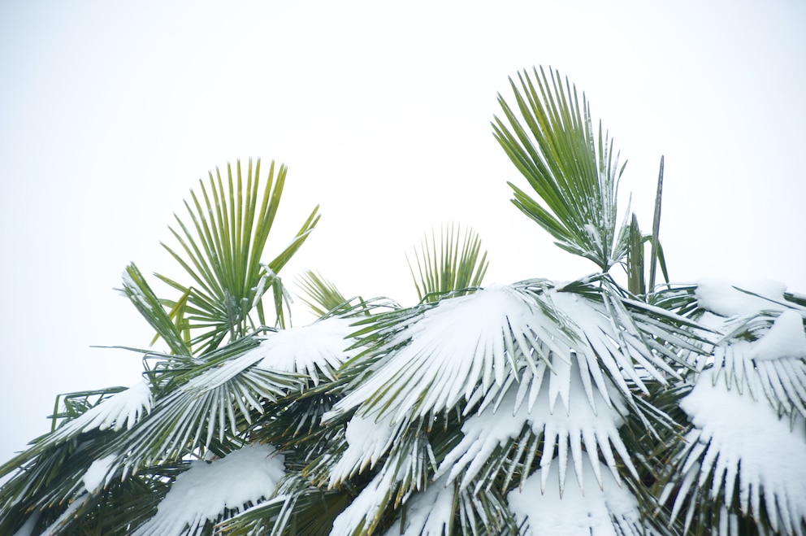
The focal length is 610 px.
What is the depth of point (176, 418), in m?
1.494
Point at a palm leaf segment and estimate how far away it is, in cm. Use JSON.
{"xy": [564, 168], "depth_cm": 141.4}
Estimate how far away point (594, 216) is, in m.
1.430
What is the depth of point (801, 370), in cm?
108.0
